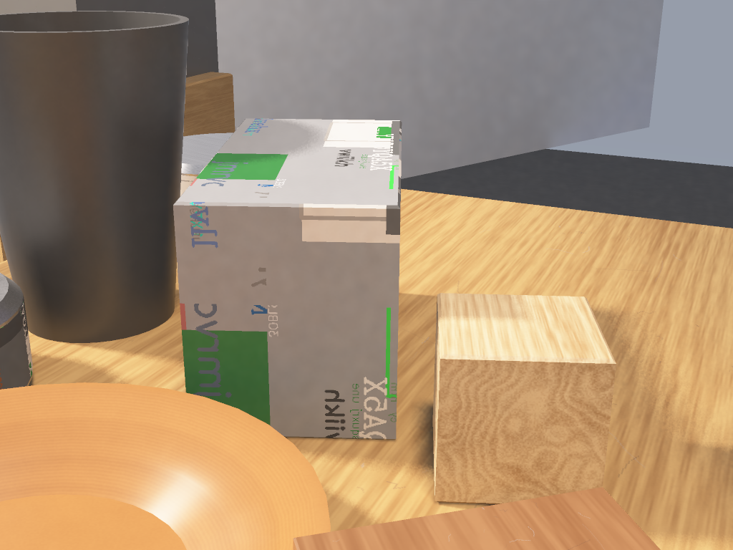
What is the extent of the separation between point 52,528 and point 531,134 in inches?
184.62

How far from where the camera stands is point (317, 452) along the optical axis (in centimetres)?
27.5

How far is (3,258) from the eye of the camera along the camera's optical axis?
4.885 ft

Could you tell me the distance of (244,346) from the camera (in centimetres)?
27.2

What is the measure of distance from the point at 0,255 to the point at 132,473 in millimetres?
1347

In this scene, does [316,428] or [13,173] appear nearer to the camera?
[316,428]

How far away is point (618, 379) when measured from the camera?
0.32m

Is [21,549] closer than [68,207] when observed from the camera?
Yes

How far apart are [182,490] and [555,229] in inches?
11.46

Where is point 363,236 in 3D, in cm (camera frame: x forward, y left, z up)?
(25.9, 0.1, 1.1)

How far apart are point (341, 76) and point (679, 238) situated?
3.52 metres

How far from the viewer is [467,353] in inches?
9.31

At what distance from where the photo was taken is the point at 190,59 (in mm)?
1969

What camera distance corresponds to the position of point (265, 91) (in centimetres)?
366.5

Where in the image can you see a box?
(295, 276)

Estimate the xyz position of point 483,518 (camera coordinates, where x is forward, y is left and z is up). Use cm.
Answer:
(17.0, -2.1, -4.4)

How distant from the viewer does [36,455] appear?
25.4 centimetres

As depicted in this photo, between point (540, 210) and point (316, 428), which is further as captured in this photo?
point (540, 210)
